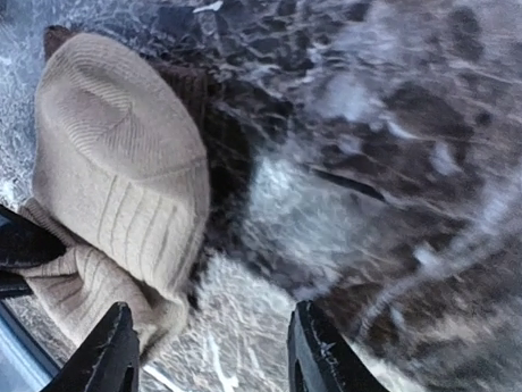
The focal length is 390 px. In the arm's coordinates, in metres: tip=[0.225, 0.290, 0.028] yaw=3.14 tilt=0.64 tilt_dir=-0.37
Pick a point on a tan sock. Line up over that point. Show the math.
Tan sock: pixel (115, 164)
Where the gripper would land: (249, 303)
Error right in the image ≈ -0.033 m
Error up in the image ≈ 0.042 m
Image right, in the arm's axes = (cos(yaw), sin(yaw)) = (cos(3.14), sin(3.14)) = (-1.000, 0.002)
Image up, in the arm's axes = (-sin(yaw), cos(yaw)) = (-0.002, -1.000)
Move = error right × image right + error up × image up = -0.033 × (-1.000, 0.002) + 0.042 × (-0.002, -1.000) = (0.033, -0.042) m
Goal = tip + move = (0.225, 0.290) + (0.033, -0.042) = (0.258, 0.248) m
Distance to move = √(0.033² + (-0.042)²) = 0.053 m
Lined up to begin with (within 0.02 m)? 0.053 ≥ 0.02, so no
